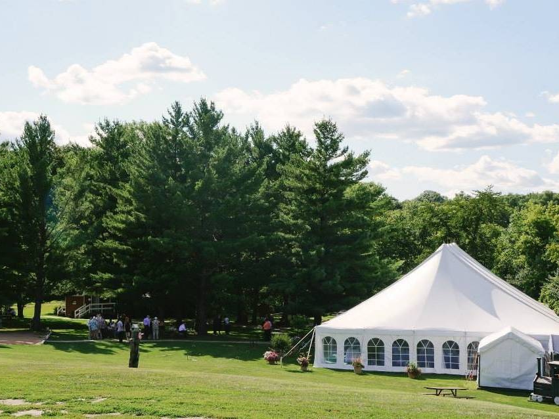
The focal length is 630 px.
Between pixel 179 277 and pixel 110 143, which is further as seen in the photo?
pixel 110 143

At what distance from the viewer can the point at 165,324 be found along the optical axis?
41288 millimetres

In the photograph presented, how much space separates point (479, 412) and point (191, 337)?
23716 mm

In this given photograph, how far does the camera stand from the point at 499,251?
178ft

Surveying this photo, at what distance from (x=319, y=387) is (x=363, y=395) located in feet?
7.19

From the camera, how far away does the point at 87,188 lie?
37354 mm

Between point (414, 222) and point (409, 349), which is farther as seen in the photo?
point (414, 222)

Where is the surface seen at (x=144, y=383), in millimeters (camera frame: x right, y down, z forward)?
(-3133, 4040, 14555)

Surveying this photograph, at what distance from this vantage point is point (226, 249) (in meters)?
34.1

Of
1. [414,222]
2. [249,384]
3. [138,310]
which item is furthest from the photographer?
[414,222]

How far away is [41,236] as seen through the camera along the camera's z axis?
35.2 metres

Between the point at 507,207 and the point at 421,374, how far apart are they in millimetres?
41106

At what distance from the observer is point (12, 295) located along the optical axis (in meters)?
35.1

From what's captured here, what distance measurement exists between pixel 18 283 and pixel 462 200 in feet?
115

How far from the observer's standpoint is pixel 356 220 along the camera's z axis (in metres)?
35.8

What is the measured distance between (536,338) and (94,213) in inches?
1123

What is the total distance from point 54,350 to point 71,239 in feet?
30.2

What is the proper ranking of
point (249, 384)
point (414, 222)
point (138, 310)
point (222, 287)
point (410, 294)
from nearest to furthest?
point (249, 384) < point (410, 294) < point (222, 287) < point (138, 310) < point (414, 222)

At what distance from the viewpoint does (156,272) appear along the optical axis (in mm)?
35277

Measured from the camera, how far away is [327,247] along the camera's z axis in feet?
117

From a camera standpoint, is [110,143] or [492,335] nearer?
[492,335]

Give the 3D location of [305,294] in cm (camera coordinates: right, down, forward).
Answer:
(147, 476, 3501)

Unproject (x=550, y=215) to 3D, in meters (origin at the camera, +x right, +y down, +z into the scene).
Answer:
(21.22, 0.49, 48.74)
